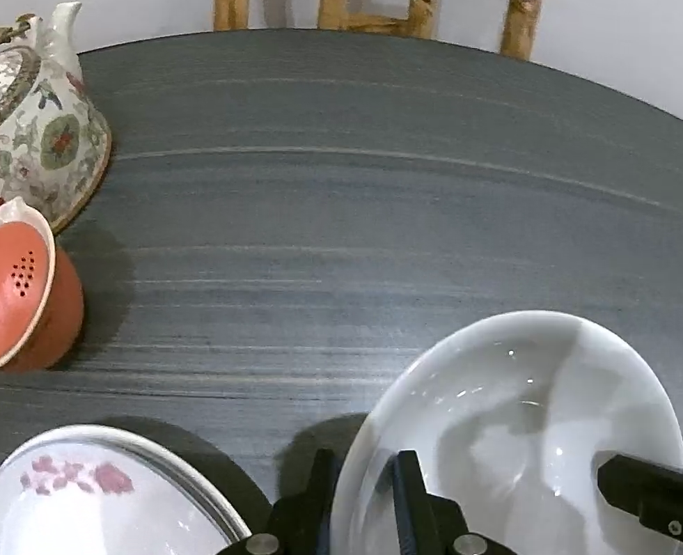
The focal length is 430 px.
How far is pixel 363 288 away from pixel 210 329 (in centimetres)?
8.6

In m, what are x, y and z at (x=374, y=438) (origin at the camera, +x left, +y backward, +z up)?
(-0.008, -0.094, -0.037)

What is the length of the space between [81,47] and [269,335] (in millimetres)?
623

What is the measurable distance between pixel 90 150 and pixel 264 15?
394 mm

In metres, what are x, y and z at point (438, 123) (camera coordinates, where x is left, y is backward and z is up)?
(-0.067, -0.288, 0.112)

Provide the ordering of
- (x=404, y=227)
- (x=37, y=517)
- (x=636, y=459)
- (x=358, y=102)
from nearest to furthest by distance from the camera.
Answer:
(x=636, y=459) → (x=37, y=517) → (x=404, y=227) → (x=358, y=102)

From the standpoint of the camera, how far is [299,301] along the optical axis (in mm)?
228

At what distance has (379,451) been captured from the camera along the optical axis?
0.099 metres

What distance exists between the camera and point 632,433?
0.099 meters

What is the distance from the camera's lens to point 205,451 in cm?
19.3

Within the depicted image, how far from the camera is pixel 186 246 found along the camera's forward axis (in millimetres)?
237

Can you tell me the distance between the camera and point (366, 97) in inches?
11.55

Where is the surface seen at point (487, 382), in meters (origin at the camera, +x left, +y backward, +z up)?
(-0.045, -0.122, -0.031)

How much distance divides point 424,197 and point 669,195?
238mm

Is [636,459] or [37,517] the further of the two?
[37,517]

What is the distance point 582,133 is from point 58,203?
0.390 m

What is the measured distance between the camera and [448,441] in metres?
0.123

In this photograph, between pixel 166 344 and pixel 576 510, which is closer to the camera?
pixel 576 510

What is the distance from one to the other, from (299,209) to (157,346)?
11.2cm

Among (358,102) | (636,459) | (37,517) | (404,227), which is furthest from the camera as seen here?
(358,102)

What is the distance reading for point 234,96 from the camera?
0.940 ft

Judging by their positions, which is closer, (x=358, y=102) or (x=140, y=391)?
(x=140, y=391)

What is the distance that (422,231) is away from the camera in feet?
0.821
